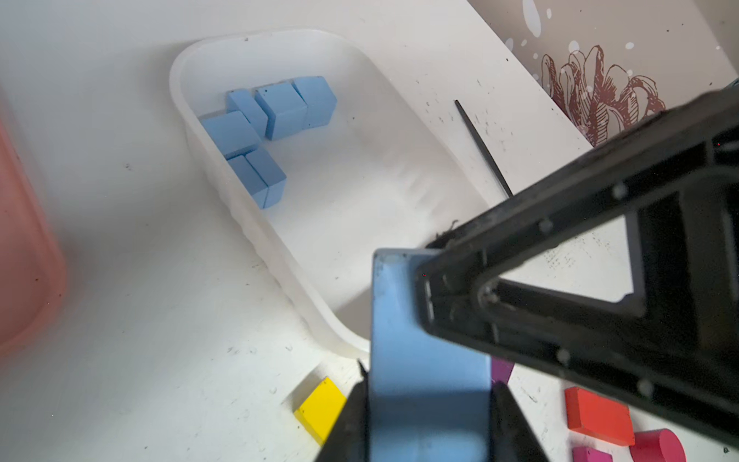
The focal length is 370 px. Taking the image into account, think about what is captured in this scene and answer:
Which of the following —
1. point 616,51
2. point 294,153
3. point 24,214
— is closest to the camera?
point 24,214

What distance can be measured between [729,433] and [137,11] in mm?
438

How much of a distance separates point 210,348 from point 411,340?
19.5 centimetres

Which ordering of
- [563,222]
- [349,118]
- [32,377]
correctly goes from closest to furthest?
[563,222]
[32,377]
[349,118]

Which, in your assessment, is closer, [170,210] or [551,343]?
[551,343]

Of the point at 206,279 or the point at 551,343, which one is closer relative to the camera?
the point at 551,343

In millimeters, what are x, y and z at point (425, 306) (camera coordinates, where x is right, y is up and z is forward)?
(13, -16, 86)

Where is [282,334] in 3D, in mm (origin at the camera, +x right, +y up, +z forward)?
(-54, -63, 265)

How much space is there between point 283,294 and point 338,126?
0.161 metres

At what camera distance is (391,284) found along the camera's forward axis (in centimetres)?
8.9

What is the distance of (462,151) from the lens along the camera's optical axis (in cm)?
41.1

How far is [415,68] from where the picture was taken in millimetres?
451

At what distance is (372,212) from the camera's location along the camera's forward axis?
1.079ft

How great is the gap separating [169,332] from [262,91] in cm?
17.4

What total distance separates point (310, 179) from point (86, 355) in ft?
0.554

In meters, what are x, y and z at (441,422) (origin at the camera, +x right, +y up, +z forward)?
(0.017, -0.040, 0.087)

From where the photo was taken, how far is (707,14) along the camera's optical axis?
0.071m

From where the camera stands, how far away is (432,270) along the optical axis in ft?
0.279

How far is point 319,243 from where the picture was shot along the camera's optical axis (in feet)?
0.980

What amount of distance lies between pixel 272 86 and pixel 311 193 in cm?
8.8

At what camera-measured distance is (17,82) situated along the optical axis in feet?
0.921

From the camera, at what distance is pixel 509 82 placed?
1.706 ft

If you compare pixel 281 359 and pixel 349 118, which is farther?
pixel 349 118
